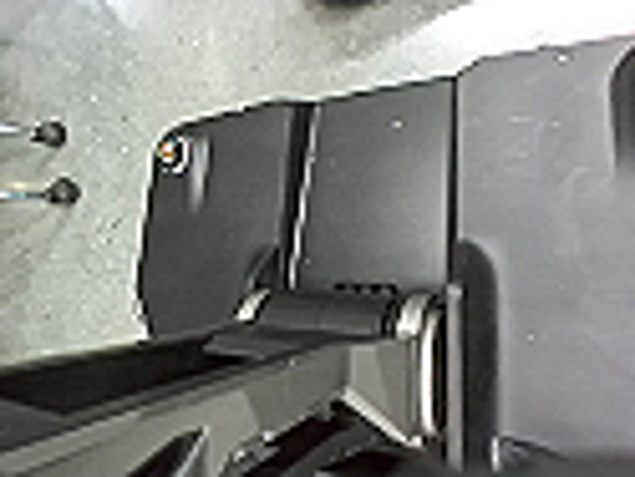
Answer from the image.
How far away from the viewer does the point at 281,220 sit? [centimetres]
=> 53.3 centimeters.
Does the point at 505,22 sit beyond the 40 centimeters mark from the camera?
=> Yes.
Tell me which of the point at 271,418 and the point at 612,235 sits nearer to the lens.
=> The point at 271,418.
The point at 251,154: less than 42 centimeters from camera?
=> No.
